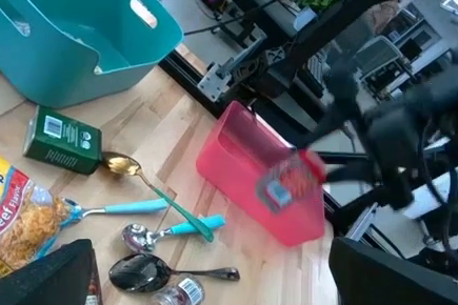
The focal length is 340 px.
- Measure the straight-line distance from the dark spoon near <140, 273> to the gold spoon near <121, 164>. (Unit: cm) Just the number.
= 14.6
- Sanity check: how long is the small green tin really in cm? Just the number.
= 8.5
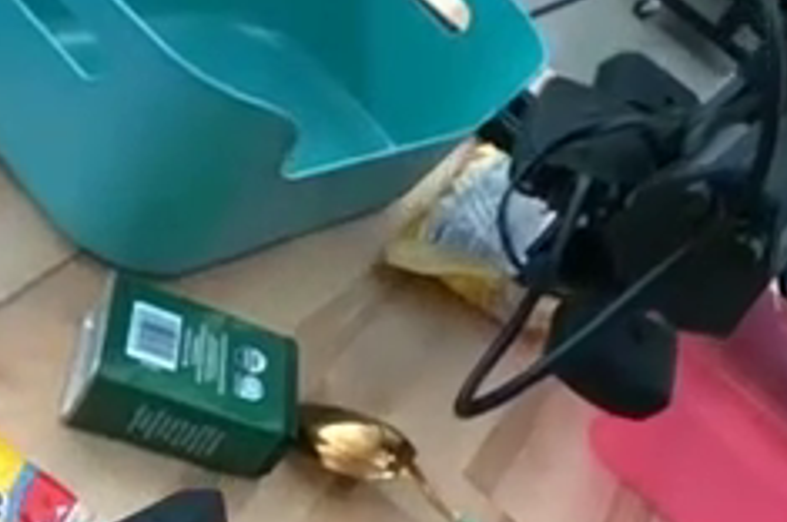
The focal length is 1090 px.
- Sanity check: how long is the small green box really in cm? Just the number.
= 8.4
